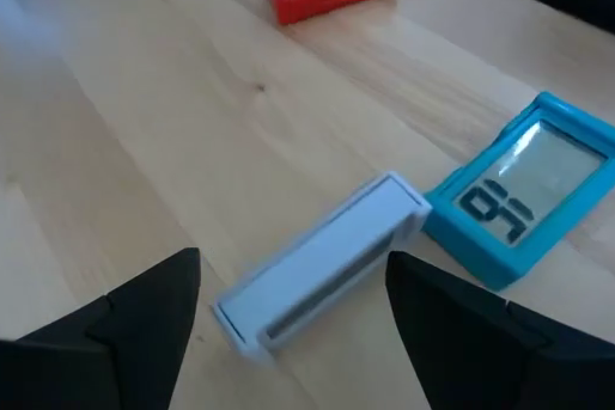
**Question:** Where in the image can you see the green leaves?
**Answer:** No green leaves in view

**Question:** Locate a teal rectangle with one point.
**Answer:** (528, 183)

